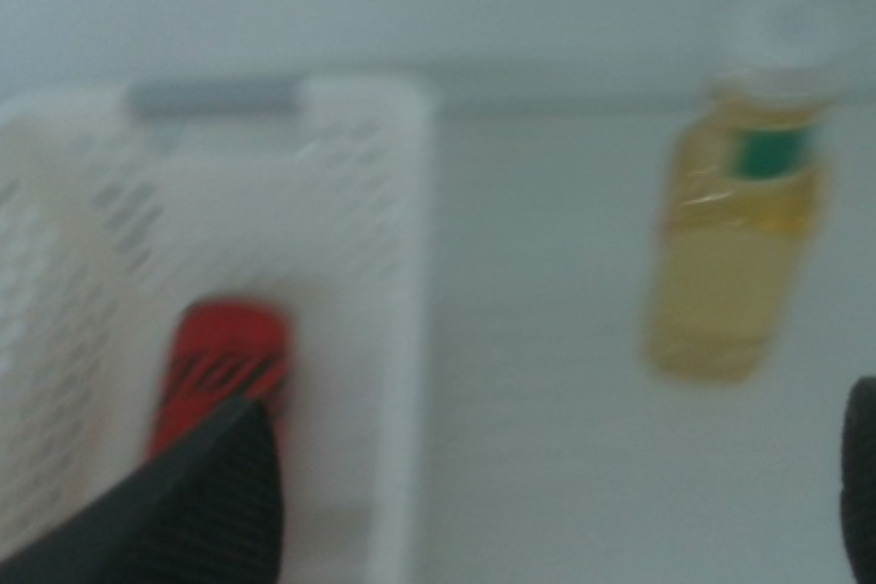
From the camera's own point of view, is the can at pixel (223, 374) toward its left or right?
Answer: left
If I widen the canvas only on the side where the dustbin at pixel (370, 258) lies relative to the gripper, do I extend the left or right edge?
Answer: left
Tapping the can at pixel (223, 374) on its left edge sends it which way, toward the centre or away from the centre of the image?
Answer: toward the centre
